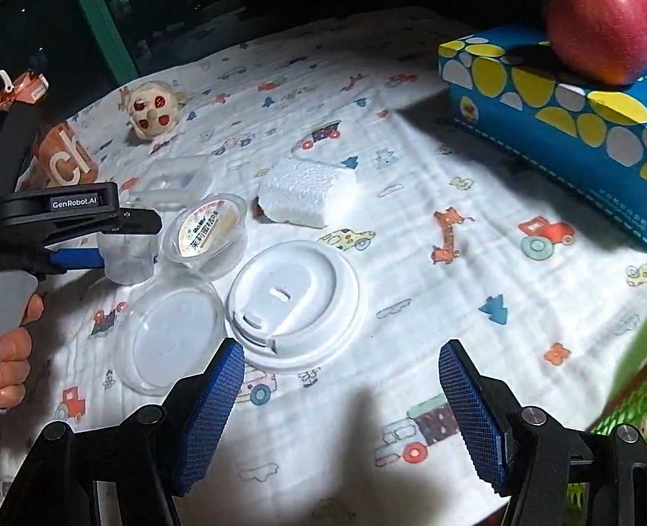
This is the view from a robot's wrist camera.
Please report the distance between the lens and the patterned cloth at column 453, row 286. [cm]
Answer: 19.9 centimeters
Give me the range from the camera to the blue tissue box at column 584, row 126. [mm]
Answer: 162 millimeters
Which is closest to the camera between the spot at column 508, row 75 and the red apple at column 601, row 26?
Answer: the red apple at column 601, row 26
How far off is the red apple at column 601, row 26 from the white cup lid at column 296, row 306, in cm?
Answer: 25.3 centimeters
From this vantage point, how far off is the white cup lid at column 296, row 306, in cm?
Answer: 20.3 centimeters
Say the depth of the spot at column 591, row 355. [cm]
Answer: 13.9 centimeters
